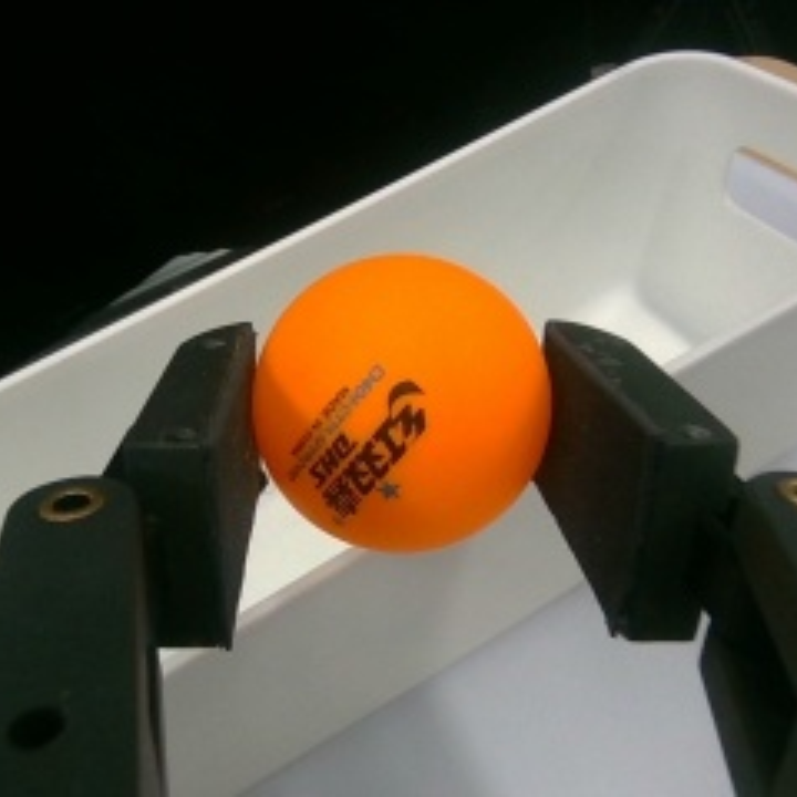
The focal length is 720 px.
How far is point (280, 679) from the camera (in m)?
0.157
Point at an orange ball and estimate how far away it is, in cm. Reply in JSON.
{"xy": [400, 393], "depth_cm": 8.9}
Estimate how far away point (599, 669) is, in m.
0.205
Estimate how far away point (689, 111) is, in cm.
22.6
